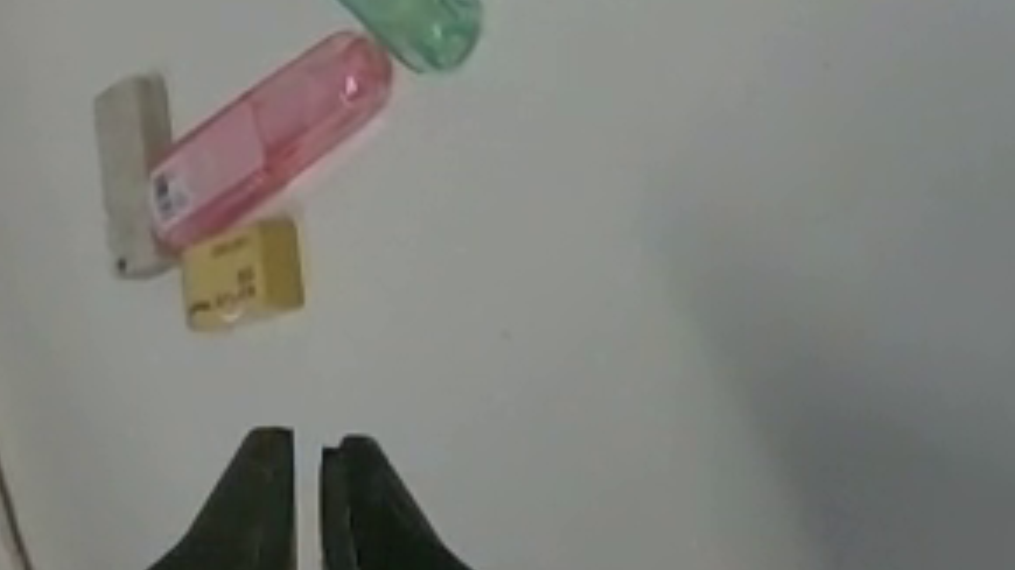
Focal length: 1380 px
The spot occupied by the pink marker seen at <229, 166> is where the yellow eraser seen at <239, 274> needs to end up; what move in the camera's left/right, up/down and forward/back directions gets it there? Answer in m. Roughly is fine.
0.00 m left; 0.03 m up; 0.01 m forward.
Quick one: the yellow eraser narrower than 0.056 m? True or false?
True.
